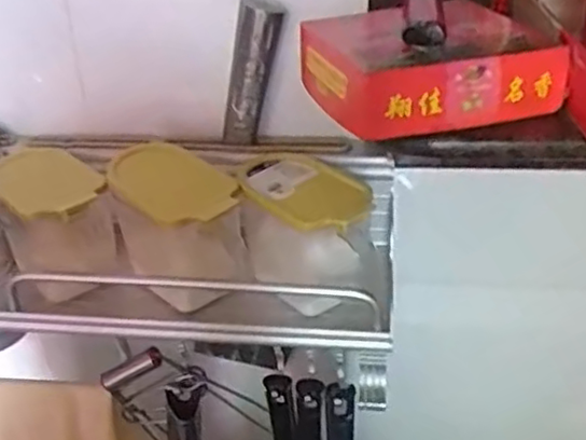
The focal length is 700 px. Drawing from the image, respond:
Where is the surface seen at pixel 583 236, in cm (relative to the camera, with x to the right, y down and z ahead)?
(23.5, 1.4, 57.1)

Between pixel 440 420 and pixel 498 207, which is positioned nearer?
pixel 498 207

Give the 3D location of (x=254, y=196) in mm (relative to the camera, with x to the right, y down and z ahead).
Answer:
(-26, -16, 475)

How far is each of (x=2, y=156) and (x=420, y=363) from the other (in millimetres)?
412

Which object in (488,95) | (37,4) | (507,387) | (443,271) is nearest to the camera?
(488,95)

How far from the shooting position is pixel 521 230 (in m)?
0.57

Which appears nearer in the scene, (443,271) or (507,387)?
(443,271)

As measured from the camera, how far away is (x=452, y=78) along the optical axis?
0.35 meters

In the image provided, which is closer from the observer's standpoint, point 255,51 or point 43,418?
point 255,51

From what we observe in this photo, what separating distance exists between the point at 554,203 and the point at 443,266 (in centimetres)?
10.4

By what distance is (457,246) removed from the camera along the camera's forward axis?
58.5cm

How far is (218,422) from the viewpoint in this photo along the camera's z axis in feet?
2.05

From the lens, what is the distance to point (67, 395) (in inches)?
21.47

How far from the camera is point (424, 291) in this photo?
0.61 metres

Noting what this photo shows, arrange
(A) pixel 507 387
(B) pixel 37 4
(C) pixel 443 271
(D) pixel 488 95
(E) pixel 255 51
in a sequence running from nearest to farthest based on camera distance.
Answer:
(D) pixel 488 95
(E) pixel 255 51
(B) pixel 37 4
(C) pixel 443 271
(A) pixel 507 387

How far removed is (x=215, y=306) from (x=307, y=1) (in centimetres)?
23.0

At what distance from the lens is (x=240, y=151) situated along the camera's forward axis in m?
0.53

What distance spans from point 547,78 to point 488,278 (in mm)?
270

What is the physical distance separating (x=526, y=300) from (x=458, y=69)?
12.72 inches

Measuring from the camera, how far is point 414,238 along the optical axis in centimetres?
58.2

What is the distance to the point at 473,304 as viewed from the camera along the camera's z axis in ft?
2.04

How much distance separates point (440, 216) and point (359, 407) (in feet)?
0.55

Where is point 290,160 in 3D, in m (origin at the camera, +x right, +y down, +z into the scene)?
(-0.002, -0.043, 0.507)
